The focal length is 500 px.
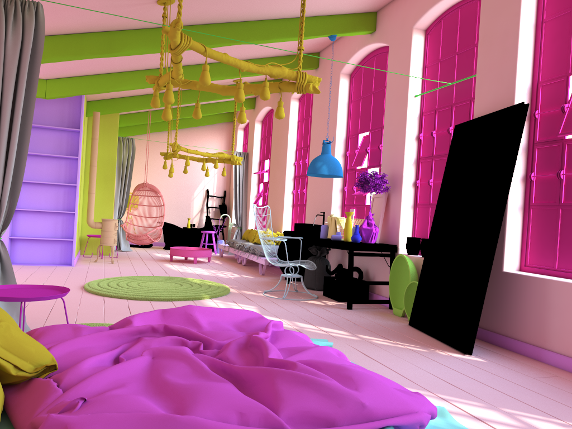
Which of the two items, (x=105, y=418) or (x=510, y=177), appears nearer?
(x=105, y=418)

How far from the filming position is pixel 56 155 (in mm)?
8335

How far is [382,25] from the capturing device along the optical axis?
22.9 feet

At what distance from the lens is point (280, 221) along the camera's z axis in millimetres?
10530

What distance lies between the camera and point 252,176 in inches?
506

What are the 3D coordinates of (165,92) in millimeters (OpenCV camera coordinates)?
(-1038, -1102, 4271)

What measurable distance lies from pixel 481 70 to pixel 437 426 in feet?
12.3

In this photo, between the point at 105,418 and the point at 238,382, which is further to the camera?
the point at 238,382

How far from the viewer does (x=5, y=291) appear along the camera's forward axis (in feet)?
11.6

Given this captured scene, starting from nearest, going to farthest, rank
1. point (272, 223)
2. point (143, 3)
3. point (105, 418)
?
point (105, 418) → point (143, 3) → point (272, 223)

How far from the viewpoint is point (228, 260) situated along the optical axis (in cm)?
1132

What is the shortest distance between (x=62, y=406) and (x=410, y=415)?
1.38 metres

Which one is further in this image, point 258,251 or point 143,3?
point 258,251

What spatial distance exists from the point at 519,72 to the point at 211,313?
3.65 metres

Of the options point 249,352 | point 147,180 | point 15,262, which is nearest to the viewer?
point 249,352

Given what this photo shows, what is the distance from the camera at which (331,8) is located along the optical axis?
6633 mm

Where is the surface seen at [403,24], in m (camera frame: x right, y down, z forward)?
(1.54, -2.56, 6.49)

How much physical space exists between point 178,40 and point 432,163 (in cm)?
349

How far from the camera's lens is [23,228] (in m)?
8.40

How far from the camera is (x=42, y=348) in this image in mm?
2147

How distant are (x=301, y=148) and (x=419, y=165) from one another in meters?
4.20

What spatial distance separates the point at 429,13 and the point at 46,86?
562 cm

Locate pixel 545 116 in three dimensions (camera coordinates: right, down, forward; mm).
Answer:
(2388, -955, 4559)
